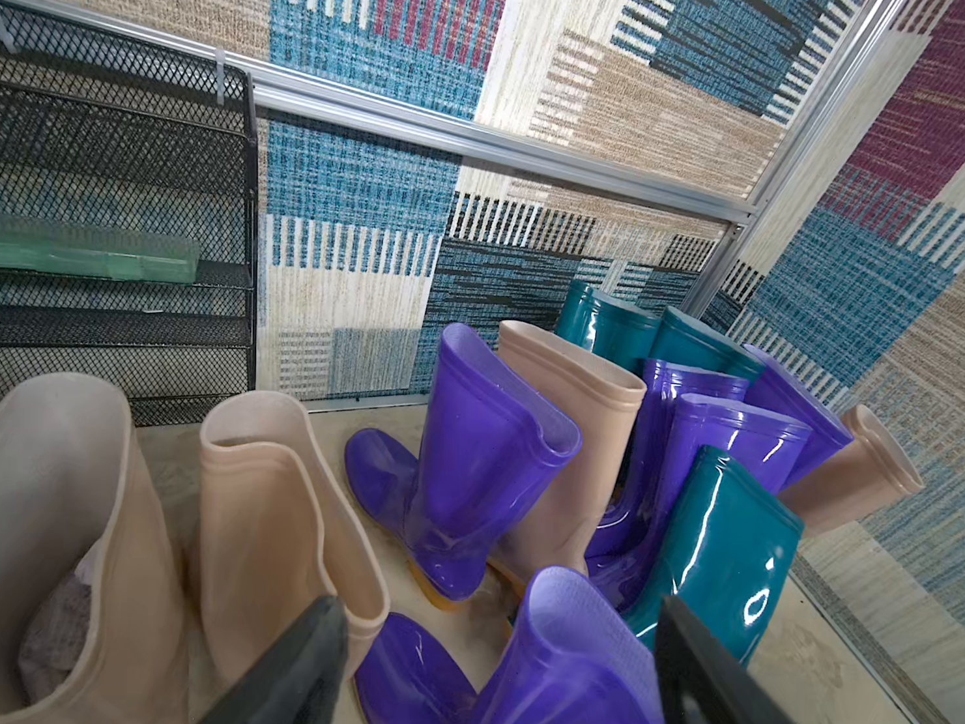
To centre the beige boot at (47, 489) in view, should the wrist camera pan left or right?
Answer:
Left
To push the beige boot at (47, 489) off the nearer of the photo's left and right edges, which side of it do I poke, left or right?
Answer:
Right
Does the beige boot at (47, 489) fall short of being as far from the camera as the low purple boot at (451, 497)?
Answer:
Yes
